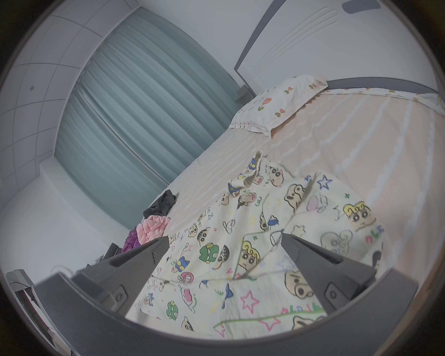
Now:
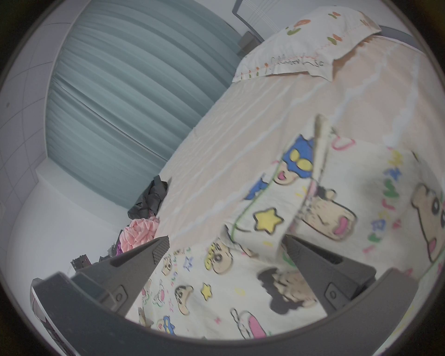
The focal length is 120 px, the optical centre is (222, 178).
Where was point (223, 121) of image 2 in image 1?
[220, 157]
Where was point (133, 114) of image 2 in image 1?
[146, 139]
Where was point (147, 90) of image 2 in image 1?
[161, 122]
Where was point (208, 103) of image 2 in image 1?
[209, 139]
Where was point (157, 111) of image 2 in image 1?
[167, 140]
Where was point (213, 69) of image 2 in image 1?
[215, 112]
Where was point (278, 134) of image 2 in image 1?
[243, 165]
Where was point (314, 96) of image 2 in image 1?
[260, 148]
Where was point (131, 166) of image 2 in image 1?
[135, 184]
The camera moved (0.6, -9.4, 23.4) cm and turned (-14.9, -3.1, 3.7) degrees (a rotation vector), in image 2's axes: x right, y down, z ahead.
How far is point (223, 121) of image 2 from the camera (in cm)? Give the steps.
Match in image 1: (220, 157)
Lens distortion: small
With the camera's turn undone = (220, 157) rotated by (14.9, 3.1, -3.7) degrees = (224, 122)
Shift in x = 224 - 223 = 1 px, too small to triangulate
Depth by eye ≈ 41.5 cm
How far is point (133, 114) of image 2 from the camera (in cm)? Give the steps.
Match in image 1: (146, 139)
Lens distortion: too large to triangulate
Depth by eye ≈ 108.0 cm
